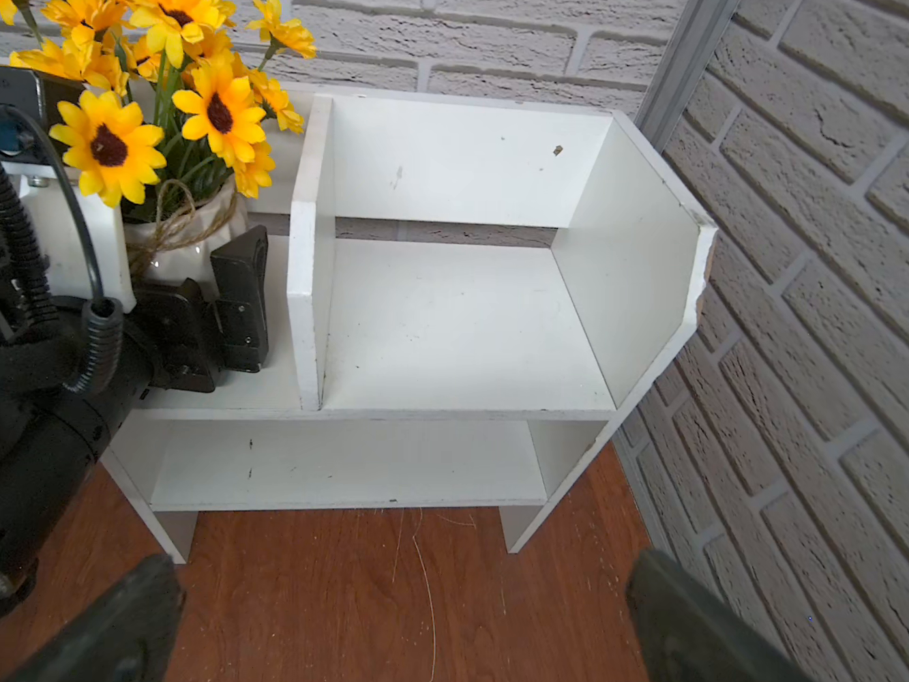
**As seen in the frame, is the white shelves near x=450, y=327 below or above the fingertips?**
Above.

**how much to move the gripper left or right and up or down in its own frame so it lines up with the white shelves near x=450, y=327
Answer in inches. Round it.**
1 in to the right; 2 in down.

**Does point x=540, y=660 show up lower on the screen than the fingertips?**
Yep.

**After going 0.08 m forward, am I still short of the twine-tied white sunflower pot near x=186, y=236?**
Yep

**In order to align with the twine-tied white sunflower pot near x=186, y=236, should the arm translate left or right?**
left

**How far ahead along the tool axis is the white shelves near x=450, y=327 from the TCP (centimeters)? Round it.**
About 22 cm.

